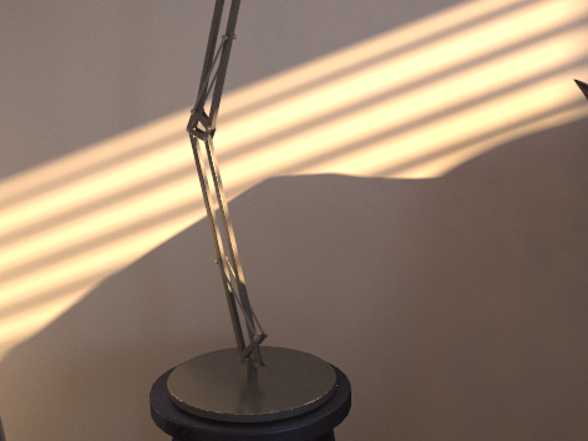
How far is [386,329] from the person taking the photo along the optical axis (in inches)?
81.8

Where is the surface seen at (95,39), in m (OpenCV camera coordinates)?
(-0.36, -0.33, 1.99)

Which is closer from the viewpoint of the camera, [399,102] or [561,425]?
[399,102]

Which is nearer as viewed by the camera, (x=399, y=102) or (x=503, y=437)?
(x=399, y=102)

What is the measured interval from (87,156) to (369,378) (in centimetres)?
67

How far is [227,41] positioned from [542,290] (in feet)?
2.49

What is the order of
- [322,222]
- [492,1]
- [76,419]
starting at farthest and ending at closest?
[76,419], [322,222], [492,1]

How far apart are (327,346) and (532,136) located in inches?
21.7

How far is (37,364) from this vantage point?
218cm

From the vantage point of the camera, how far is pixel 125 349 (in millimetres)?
2149

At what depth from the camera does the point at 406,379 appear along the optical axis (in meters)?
2.10

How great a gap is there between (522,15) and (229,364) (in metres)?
0.78

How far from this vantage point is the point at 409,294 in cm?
205

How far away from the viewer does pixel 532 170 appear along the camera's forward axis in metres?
1.96

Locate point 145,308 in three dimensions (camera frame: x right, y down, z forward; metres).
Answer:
(-0.28, 0.17, 2.12)

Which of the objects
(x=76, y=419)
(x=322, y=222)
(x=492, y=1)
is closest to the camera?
(x=492, y=1)

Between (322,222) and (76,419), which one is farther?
(76,419)

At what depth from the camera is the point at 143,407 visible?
218 cm

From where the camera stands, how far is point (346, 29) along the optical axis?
194cm

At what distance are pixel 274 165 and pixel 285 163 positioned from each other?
0.07 feet

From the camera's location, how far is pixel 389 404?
212cm

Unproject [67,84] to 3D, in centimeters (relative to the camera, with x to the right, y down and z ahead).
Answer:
(-41, -25, 202)

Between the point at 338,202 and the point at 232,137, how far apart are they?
227mm
